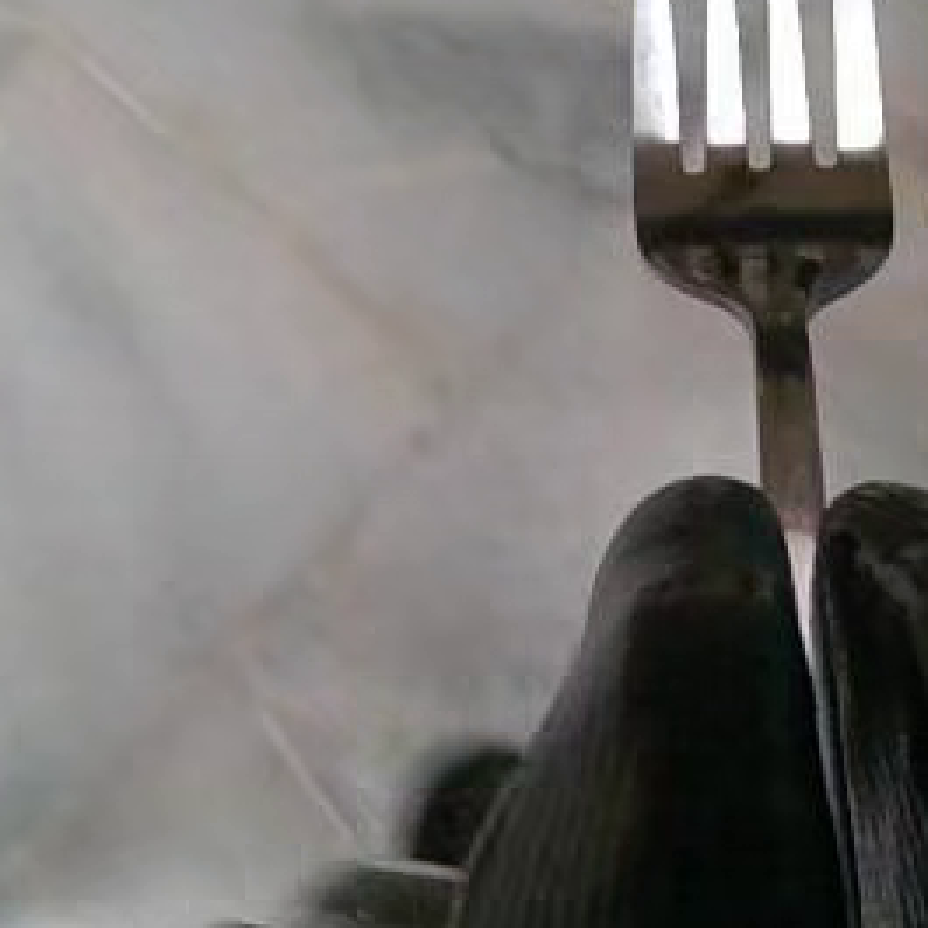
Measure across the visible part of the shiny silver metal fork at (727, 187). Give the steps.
Physical size ~ 2.2 cm
Edges: (634, 196), (888, 172)
Apparent size = sqrt((888 - 634)**2 + (196 - 172)**2) = 255 px
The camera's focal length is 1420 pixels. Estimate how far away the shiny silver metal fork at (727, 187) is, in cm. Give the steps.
Depth = focal length * physical size / apparent size = 1420 * 2.2 / 255 = 12.3 cm
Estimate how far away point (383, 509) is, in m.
0.659
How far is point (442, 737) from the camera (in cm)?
64.5
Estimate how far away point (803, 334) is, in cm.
11.7
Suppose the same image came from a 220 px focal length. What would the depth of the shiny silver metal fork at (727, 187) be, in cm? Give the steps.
Depth = focal length * physical size / apparent size = 220 * 2.2 / 255 = 1.9 cm
